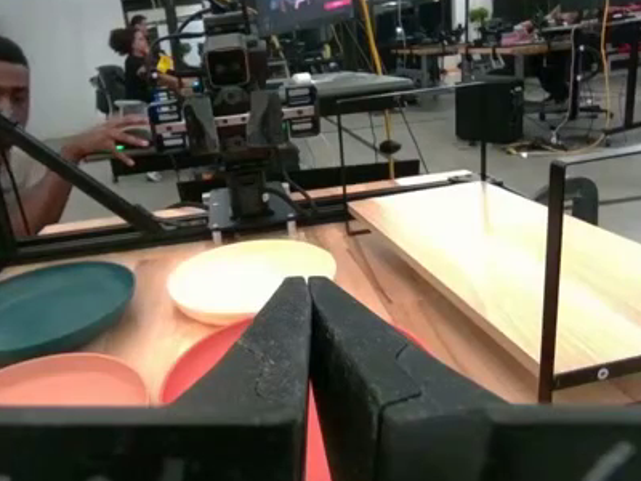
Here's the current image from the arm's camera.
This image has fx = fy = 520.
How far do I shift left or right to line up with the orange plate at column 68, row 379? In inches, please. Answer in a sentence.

Lining my fingers up with the orange plate at column 68, row 379 takes a sideways move of 7.3 inches left.

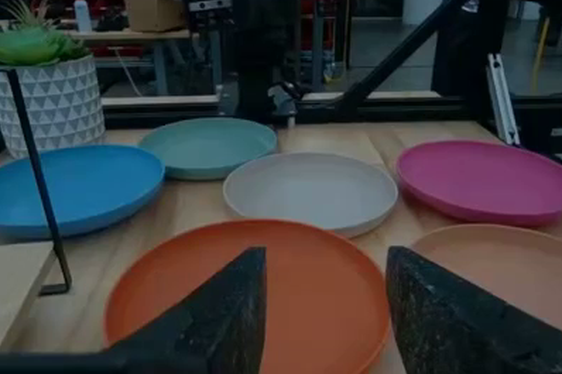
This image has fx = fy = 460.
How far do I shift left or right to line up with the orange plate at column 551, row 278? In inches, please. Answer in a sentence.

Lining my fingers up with the orange plate at column 551, row 278 takes a sideways move of 8.0 inches right.

